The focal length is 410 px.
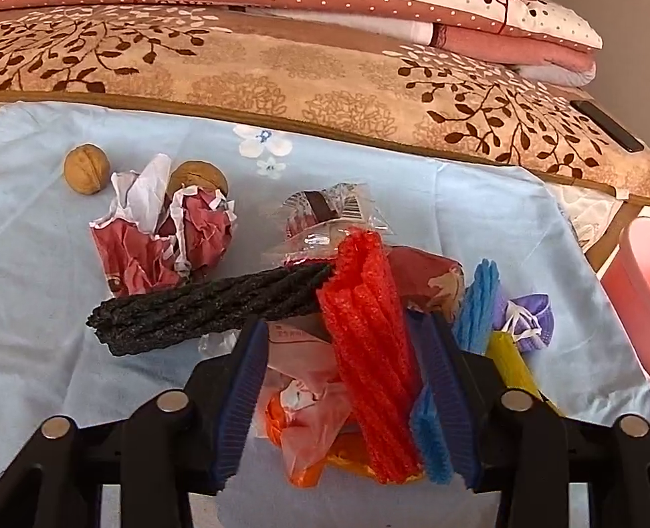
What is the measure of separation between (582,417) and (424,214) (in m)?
0.19

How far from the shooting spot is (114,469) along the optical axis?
0.223 ft

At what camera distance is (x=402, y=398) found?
0.13 m

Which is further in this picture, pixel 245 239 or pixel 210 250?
pixel 245 239

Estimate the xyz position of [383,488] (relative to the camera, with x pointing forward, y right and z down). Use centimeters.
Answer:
(16.3, 2.5, 10.1)

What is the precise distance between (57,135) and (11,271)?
137 millimetres

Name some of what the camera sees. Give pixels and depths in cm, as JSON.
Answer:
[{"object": "bed", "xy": [237, 76], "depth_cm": 41.1}]

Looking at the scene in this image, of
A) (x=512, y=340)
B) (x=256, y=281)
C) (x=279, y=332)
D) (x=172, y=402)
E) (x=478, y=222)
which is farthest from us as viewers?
(x=478, y=222)

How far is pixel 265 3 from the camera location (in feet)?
1.76

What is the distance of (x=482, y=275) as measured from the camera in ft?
0.56

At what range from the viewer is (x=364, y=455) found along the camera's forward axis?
0.514ft

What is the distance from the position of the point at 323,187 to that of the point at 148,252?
15.5 centimetres

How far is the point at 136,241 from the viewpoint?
0.19m

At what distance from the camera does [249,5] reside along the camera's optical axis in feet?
1.77

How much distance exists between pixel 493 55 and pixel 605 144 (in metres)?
0.26

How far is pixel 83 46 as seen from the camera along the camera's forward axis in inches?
15.50

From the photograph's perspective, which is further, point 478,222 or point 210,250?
point 478,222

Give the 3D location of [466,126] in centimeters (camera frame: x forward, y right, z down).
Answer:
(45.5, 17.0, -16.3)
